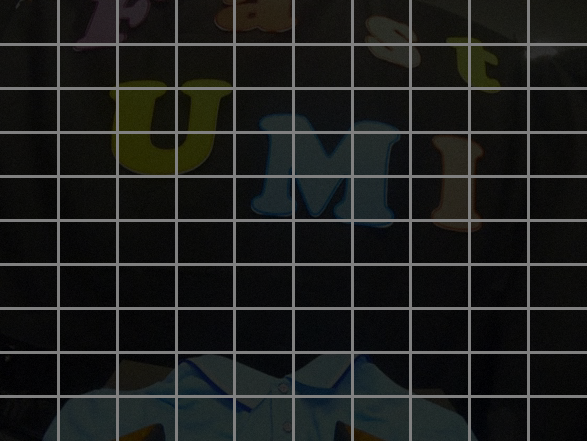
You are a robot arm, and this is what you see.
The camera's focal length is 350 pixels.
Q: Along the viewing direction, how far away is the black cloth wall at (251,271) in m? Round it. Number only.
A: 0.87
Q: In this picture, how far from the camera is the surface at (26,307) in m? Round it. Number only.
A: 0.74
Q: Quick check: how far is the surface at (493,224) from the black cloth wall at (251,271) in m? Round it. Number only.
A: 0.71
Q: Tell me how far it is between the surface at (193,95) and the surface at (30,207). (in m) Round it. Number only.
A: 0.55
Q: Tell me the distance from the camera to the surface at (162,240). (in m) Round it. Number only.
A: 0.85
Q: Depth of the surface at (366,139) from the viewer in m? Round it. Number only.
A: 0.85
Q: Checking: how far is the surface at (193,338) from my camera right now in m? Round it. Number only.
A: 0.87
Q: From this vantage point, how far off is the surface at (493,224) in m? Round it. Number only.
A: 0.89
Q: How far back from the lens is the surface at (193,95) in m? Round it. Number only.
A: 0.84
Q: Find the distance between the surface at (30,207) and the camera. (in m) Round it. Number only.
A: 0.75
